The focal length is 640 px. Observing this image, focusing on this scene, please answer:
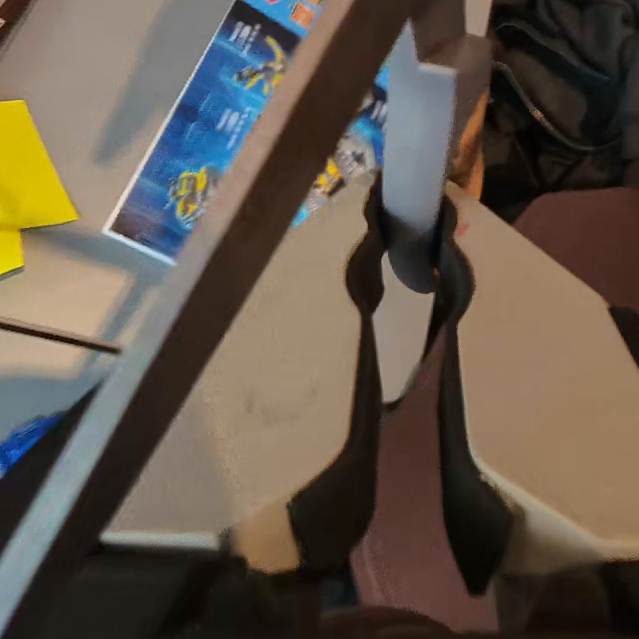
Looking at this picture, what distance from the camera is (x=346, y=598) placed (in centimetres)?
39.6

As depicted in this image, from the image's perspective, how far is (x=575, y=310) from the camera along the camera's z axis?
0.293ft

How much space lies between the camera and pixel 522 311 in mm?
90

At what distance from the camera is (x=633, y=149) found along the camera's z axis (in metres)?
0.657
